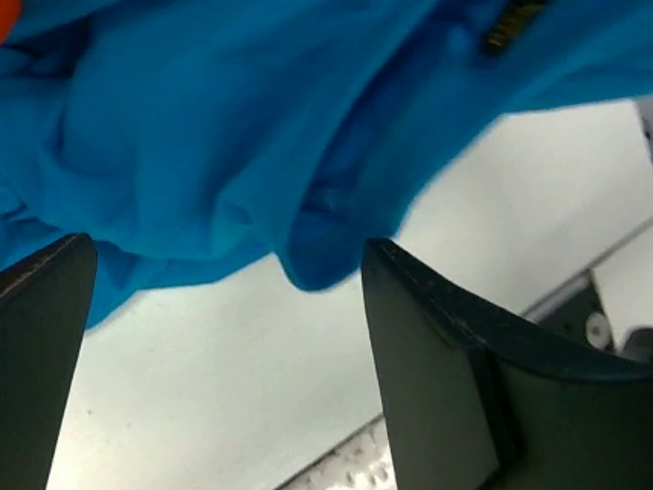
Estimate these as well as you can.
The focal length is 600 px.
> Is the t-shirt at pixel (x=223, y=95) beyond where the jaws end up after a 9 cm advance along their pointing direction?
no
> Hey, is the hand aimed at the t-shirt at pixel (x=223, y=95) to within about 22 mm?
yes
